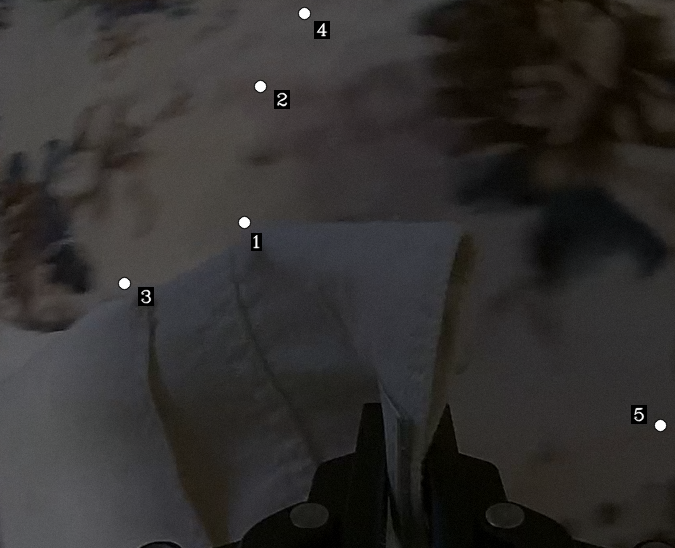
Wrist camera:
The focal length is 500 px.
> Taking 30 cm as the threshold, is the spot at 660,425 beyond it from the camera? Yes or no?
No.
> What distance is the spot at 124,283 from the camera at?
29.7 cm.
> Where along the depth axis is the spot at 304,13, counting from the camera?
30.8 cm.
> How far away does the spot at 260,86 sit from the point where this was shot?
30.1 cm.
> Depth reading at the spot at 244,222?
27.4 cm.
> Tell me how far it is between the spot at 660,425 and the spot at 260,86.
29.5 cm.
